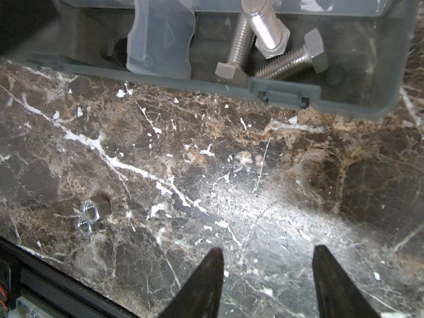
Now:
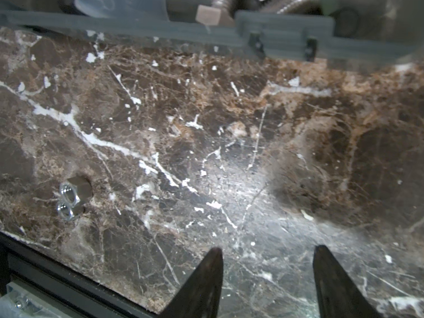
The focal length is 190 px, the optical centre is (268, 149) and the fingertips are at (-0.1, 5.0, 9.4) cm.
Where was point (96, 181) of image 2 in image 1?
[115, 199]
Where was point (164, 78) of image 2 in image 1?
[183, 113]
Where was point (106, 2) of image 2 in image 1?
[147, 61]
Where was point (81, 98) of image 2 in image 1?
[109, 127]
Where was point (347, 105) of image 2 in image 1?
[337, 141]
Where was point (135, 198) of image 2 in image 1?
[150, 216]
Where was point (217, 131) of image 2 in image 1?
[226, 158]
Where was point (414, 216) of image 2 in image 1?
[397, 237]
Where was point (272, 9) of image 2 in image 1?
[275, 66]
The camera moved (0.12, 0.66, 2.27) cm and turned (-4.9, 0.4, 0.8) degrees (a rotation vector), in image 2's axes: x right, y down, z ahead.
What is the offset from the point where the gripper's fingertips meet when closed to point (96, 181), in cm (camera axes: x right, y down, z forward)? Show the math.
In image 1: (115, 199)
Lens distortion: small
With the camera's turn undone = (115, 199) rotated by (4.9, -0.4, -0.8) degrees = (116, 184)
Shift in x = 116 - 96 = 20 px
Pixels from centre = 116 - 268 = -152 px
Depth = (focal length * move right - pixels from centre * move ahead) / shift = (190 * 0.12 - (-152) * 2.27) / 20 = (22.8 - (-345.04)) / 20 = 367.84 / 20 = 18.4 cm
Right of the camera: about -16.7 cm
Down from the camera: about 2.9 cm
Offset = (right, down, depth) - fingertips = (-16.7, 2.9, 18.4) - (-0.1, 5.0, 9.4) = (-16.6, -2.1, 9.0) cm
Between the fingers? no
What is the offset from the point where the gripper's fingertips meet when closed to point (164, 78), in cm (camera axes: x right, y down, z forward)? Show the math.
In image 1: (183, 113)
Lens distortion: small, but non-square pixels can throw off triangulation
Depth: about 14.7 cm
Right of the camera: about -8.1 cm
Down from the camera: about -5.1 cm
Offset = (right, down, depth) - fingertips = (-8.1, -5.1, 14.7) - (-0.1, 5.0, 9.4) = (-8.0, -10.1, 5.3) cm
Between the fingers? no
